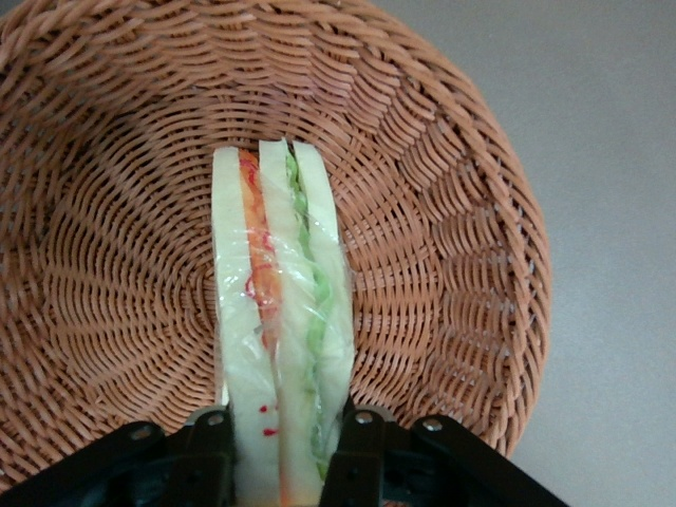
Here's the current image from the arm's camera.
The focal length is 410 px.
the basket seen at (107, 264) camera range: 21.5 centimetres
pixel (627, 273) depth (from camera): 22.6 centimetres
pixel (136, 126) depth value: 19.5 centimetres
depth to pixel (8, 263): 19.8 centimetres
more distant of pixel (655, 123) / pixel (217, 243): pixel (655, 123)
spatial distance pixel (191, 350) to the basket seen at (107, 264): 6.5 centimetres
